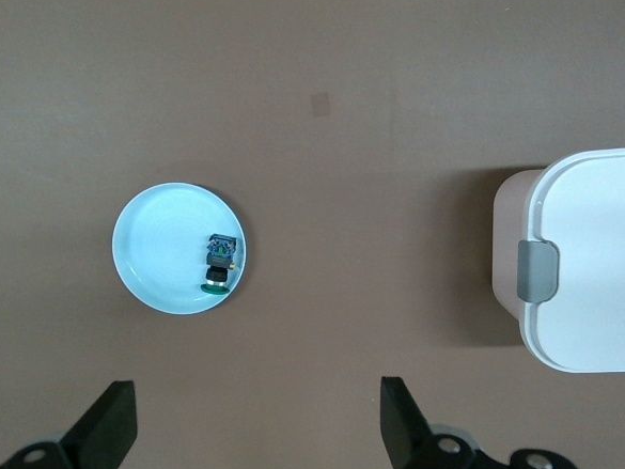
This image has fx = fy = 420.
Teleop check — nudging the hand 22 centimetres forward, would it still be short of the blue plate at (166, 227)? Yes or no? Yes.
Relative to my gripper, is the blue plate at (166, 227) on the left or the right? The answer is left.
